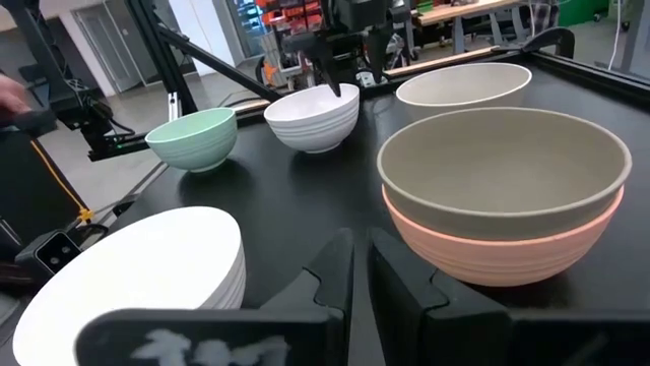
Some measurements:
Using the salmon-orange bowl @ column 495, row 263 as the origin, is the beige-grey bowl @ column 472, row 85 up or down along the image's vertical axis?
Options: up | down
up
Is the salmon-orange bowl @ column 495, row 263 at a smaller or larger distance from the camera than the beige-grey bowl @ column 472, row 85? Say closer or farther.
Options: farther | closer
closer
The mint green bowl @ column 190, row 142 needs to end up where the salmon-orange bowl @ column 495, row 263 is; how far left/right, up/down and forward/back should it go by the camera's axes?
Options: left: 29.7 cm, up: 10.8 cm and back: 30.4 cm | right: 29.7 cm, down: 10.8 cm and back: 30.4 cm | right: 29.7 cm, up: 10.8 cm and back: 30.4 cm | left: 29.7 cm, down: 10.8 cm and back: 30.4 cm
right: 29.7 cm, down: 10.8 cm and back: 30.4 cm
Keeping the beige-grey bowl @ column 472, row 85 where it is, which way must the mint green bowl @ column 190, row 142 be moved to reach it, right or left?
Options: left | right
right
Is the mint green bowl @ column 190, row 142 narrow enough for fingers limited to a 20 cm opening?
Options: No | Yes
Yes
